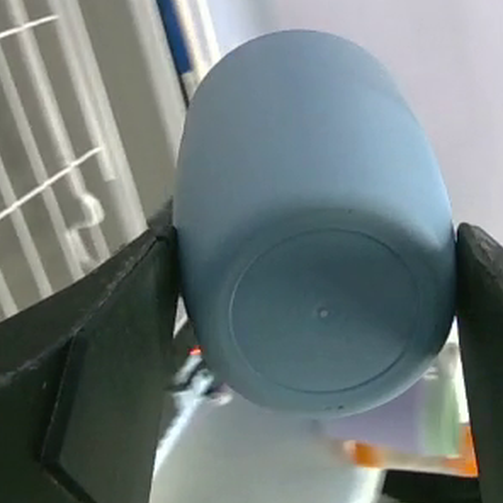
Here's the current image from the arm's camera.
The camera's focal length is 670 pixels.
Give me the depth of the light blue cup. Answer in m.
Maybe 0.120 m.
Compared to 0.04 m, is the light blue cup wider?
yes
